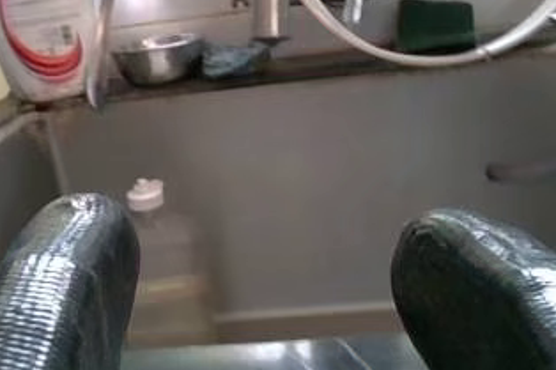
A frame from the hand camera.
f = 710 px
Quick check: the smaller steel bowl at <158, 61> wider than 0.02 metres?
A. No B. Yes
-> B. Yes
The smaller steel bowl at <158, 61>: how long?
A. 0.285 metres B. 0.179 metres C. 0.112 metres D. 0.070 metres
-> D. 0.070 metres
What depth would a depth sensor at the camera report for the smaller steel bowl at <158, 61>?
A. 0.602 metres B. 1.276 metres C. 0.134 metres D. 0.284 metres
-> A. 0.602 metres
